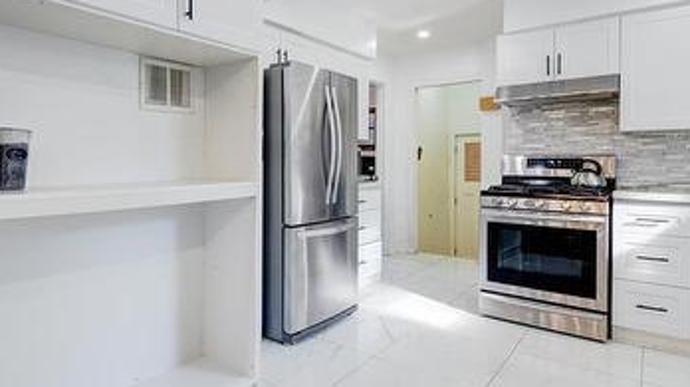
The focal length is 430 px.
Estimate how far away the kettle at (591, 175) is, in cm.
335.5
